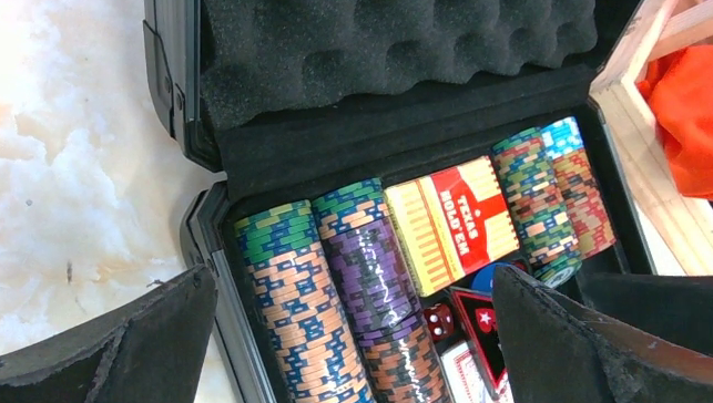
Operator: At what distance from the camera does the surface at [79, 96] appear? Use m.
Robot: 0.223
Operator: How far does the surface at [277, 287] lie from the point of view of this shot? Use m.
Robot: 0.209
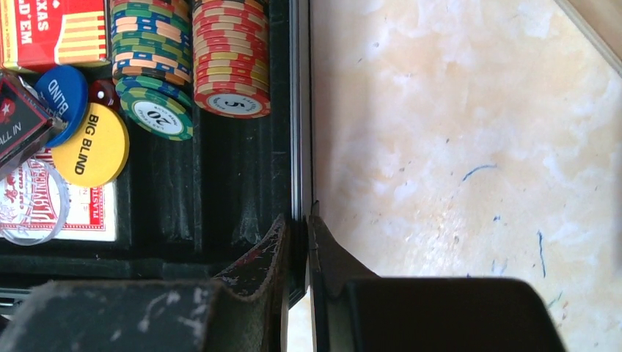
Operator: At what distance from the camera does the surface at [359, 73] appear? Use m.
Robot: 0.180
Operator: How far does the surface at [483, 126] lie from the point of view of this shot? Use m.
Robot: 0.170
